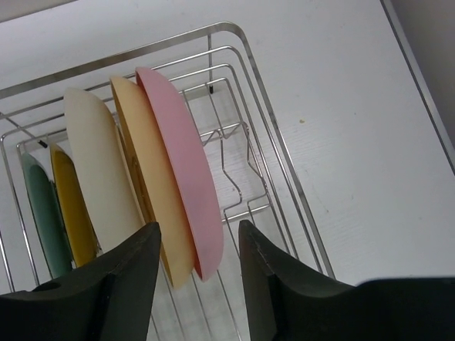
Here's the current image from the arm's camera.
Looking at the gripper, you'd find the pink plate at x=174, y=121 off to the left in this shot.
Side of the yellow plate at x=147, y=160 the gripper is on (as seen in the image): right
